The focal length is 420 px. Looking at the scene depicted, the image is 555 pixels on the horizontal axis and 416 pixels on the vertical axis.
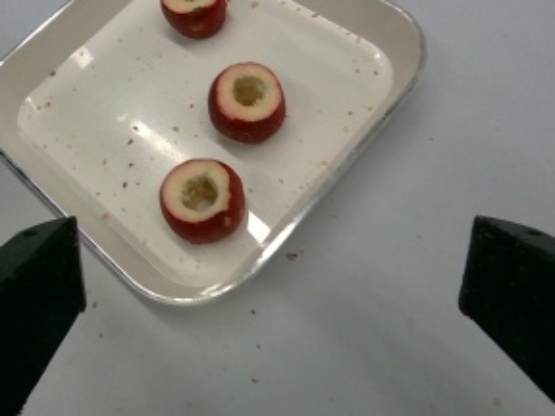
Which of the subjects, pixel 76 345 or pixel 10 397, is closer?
pixel 10 397

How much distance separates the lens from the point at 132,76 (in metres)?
0.187

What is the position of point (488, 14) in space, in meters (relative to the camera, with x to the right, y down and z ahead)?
(0.093, -0.086, 0.195)

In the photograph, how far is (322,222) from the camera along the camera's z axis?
16.3 centimetres

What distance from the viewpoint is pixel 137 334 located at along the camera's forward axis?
0.150m

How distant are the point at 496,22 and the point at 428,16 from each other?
0.092 feet

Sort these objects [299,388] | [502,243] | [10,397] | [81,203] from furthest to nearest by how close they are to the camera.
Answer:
[81,203] > [299,388] > [502,243] > [10,397]

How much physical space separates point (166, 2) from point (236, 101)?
0.202 ft

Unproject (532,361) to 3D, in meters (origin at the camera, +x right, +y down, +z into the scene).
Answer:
(0.045, 0.027, 0.080)

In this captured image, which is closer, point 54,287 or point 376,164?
point 54,287

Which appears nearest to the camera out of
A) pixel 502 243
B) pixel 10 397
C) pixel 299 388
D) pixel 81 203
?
pixel 10 397

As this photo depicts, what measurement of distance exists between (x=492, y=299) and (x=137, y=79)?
0.165m

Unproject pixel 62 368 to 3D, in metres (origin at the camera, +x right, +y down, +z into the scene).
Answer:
(-0.079, 0.059, 0.146)

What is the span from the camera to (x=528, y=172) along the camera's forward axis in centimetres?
16.8

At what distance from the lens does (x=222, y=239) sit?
159mm

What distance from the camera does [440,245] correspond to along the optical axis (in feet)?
0.521

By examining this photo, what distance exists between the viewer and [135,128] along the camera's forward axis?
0.177 meters

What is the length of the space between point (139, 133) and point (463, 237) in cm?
13.5

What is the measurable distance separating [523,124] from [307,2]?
0.346 feet

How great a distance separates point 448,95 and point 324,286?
0.096 meters

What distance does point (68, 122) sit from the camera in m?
0.180

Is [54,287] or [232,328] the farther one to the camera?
[232,328]

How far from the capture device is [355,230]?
6.36 inches
